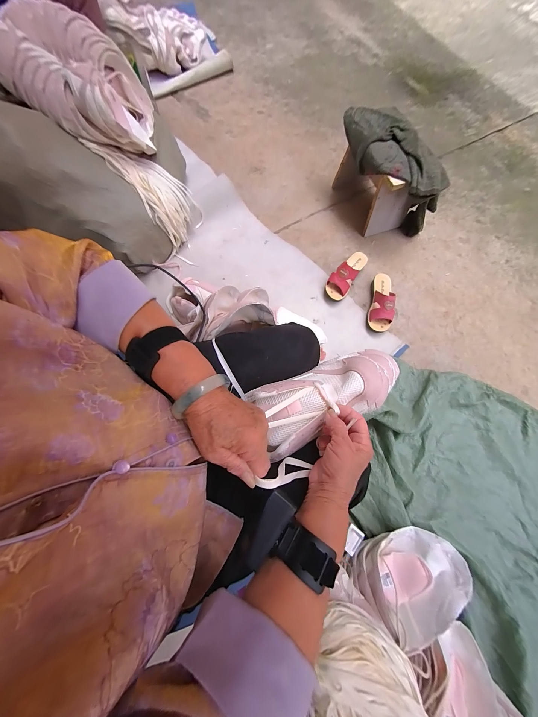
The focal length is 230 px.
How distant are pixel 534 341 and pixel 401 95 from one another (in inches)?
51.80

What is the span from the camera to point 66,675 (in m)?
0.115

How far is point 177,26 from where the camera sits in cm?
104.9

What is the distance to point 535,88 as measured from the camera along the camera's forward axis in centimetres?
117.9

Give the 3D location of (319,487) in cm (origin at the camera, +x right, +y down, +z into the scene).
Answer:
(5.7, 14.8, 26.2)

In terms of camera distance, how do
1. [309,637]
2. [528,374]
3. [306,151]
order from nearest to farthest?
1. [309,637]
2. [528,374]
3. [306,151]

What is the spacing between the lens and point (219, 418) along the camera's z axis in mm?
215

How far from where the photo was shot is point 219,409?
218 millimetres

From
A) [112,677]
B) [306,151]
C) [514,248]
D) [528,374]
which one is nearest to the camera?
[112,677]

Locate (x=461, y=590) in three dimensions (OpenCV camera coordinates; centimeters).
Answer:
(41.0, 49.2, 48.6)

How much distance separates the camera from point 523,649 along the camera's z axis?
547 millimetres

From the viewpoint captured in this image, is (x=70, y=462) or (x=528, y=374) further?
(x=528, y=374)

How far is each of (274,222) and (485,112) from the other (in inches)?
48.34

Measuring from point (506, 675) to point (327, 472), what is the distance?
857 millimetres

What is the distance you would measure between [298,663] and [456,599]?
0.552 metres

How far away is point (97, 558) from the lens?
160 mm

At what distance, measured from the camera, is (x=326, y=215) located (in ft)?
3.160

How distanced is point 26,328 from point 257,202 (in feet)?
3.336

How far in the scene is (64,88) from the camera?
0.604 metres

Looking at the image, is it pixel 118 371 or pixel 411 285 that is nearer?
pixel 118 371

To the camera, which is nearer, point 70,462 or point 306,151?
point 70,462

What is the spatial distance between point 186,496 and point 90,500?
0.079 m

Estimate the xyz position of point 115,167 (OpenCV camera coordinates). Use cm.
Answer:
(-47.8, -59.7, 71.3)
